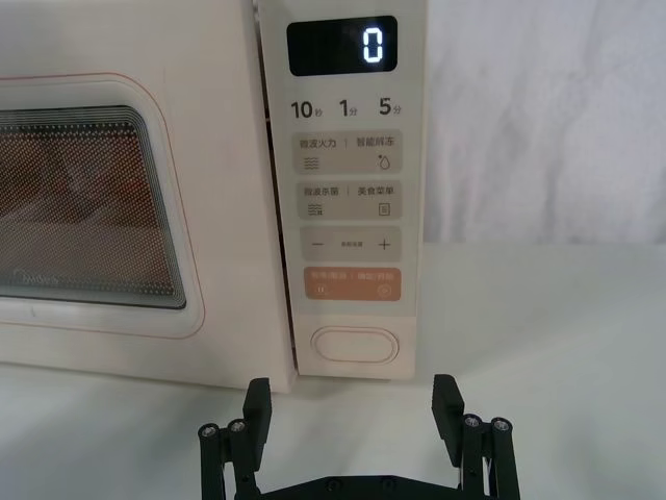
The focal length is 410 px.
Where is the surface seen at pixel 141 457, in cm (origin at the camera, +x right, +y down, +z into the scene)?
(-11.5, 12.4, 24.6)

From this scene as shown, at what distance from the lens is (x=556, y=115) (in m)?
0.489

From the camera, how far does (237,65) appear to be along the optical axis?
205mm

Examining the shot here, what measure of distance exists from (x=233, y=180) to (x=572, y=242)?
0.498 metres

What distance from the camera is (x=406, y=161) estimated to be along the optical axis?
21.2 centimetres

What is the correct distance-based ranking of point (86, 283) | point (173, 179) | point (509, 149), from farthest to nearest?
1. point (509, 149)
2. point (86, 283)
3. point (173, 179)

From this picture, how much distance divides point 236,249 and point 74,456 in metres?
0.162

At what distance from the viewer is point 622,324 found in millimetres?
338

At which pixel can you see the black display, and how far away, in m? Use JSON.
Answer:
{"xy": [342, 47], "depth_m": 0.194}

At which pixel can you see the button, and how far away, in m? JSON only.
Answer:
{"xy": [354, 345], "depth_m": 0.267}

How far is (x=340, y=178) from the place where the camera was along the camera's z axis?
0.221 m

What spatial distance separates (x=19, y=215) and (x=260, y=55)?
0.195 meters

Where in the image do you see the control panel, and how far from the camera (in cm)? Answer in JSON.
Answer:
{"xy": [343, 199], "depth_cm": 22.6}

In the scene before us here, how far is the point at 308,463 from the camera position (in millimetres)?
238

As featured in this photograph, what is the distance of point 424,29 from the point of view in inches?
7.35

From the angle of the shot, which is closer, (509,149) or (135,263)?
(135,263)

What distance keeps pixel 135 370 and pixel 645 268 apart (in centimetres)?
49.1

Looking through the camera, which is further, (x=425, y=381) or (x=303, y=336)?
(x=425, y=381)

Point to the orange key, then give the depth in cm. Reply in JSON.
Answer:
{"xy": [351, 284], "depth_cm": 24.7}

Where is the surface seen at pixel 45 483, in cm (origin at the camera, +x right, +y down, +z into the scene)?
(-16.5, 13.3, 23.4)

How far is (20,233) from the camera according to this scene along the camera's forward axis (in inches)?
10.76
